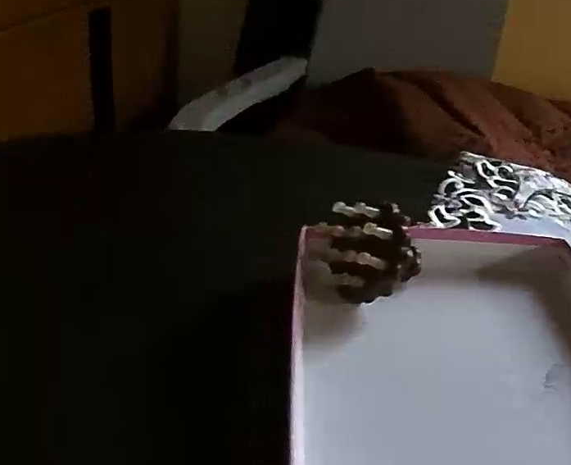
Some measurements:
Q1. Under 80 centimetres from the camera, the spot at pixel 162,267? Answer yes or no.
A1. Yes

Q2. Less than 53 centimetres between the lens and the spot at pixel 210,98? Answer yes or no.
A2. No

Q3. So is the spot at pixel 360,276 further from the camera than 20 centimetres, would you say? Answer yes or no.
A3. Yes

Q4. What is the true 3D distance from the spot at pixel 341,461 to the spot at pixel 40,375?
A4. 17.8 centimetres

